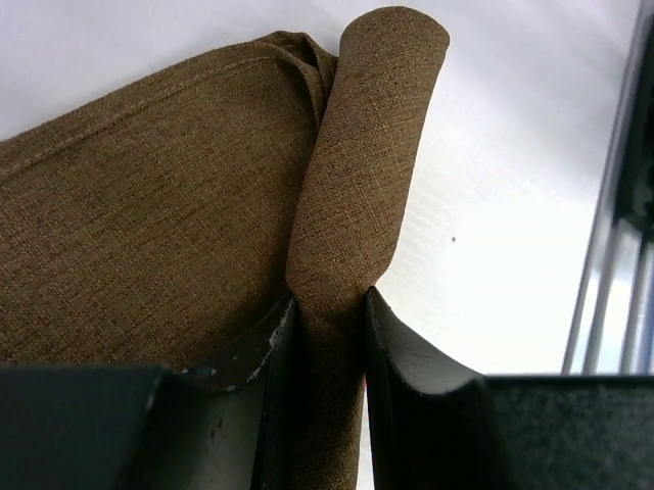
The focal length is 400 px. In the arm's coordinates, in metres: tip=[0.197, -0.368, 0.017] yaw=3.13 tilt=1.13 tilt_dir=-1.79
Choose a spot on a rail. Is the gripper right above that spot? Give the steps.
Rail: pixel (599, 306)
Where the gripper would land: (328, 296)
Gap right in the picture ≈ 0.182 m
Gap up in the picture ≈ 0.000 m
Picture right, in the arm's axes = (cos(yaw), sin(yaw)) = (cos(3.13), sin(3.13)) = (-1.000, 0.012)
Picture up, in the arm's axes = (-sin(yaw), cos(yaw)) = (-0.012, -1.000)
Move = gap right × picture right + gap up × picture up = 0.182 × (-1.000, 0.012) + 0.000 × (-0.012, -1.000) = (-0.182, 0.002) m
Goal = tip + move = (0.197, -0.368) + (-0.182, 0.002) = (0.015, -0.366) m
Distance to move = √((-0.182)² + 0.002²) = 0.182 m
Lined up (within 0.02 m)? 0.182 ≥ 0.02, so no
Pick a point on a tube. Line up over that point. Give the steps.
Tube: pixel (368, 164)
Where the gripper would land: (328, 296)
Gap right in the picture ≈ 0.006 m
Gap up in the picture ≈ 0.045 m
Picture right, in the arm's axes = (cos(yaw), sin(yaw)) = (cos(3.13), sin(3.13)) = (-1.000, 0.012)
Picture up, in the arm's axes = (-sin(yaw), cos(yaw)) = (-0.012, -1.000)
Move = gap right × picture right + gap up × picture up = 0.006 × (-1.000, 0.012) + 0.045 × (-0.012, -1.000) = (-0.007, -0.045) m
Goal = tip + move = (0.197, -0.368) + (-0.007, -0.045) = (0.190, -0.413) m
Distance to move = √((-0.007)² + (-0.045)²) = 0.046 m
Lined up before moving (within 0.02 m)? 0.046 ≥ 0.02, so no
